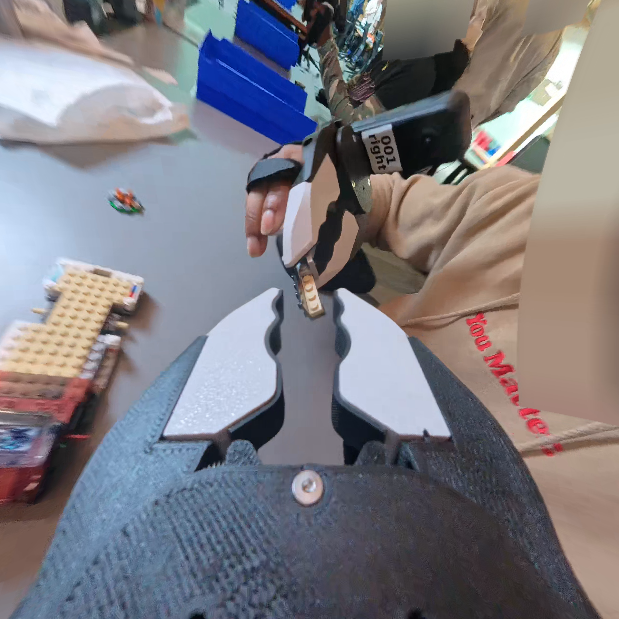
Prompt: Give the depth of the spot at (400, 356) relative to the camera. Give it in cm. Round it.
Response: approximately 9 cm

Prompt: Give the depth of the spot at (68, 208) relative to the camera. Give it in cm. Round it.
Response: approximately 28 cm

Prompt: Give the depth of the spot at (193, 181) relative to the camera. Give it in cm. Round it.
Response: approximately 40 cm

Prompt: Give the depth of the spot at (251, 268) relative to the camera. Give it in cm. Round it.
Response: approximately 36 cm

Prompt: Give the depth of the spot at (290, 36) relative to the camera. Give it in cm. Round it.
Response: approximately 118 cm

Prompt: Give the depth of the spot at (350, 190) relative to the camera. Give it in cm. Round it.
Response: approximately 21 cm

